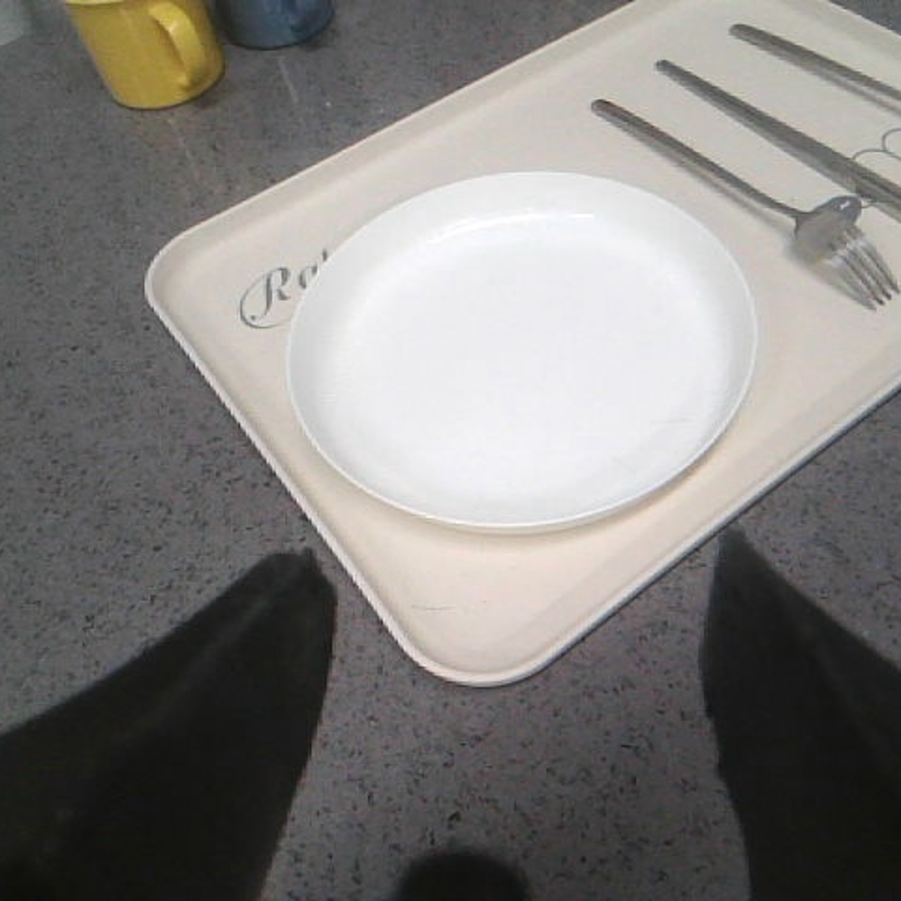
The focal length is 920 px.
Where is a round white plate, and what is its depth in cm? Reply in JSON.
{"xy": [522, 348], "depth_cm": 37.9}
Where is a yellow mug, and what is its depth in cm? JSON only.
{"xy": [154, 47], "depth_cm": 48.5}
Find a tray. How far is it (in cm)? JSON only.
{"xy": [485, 609], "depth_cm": 31.3}
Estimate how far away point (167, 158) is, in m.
0.487
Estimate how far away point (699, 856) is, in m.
0.263
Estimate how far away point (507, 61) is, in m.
0.516
